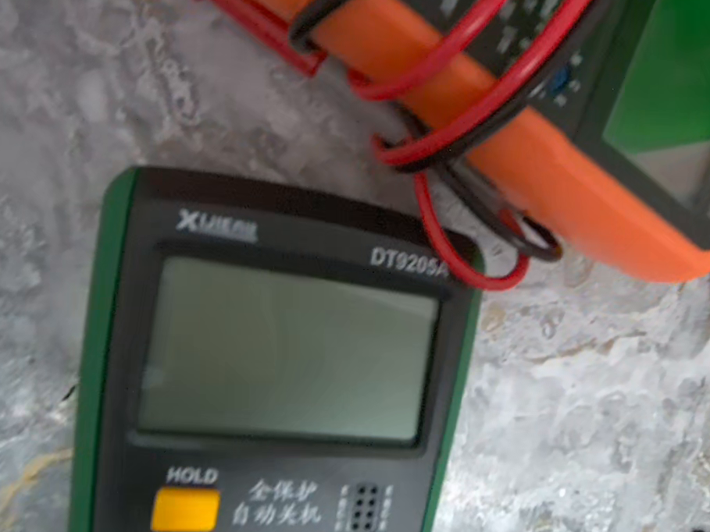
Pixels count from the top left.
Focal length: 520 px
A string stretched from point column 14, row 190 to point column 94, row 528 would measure 7.2 cm.
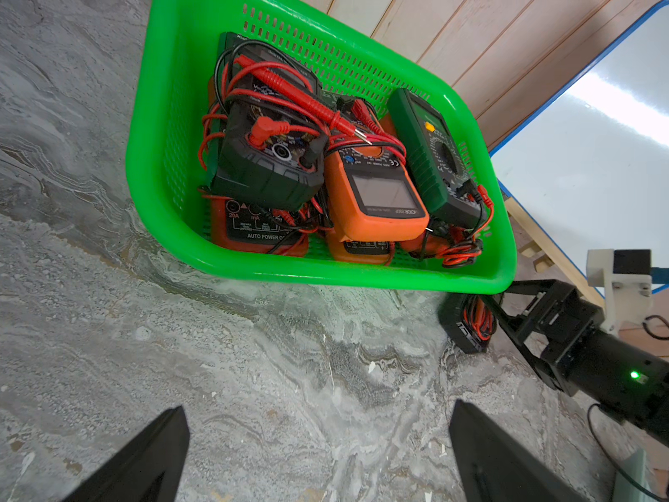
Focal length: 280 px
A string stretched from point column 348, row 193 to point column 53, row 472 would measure 25.7 cm.
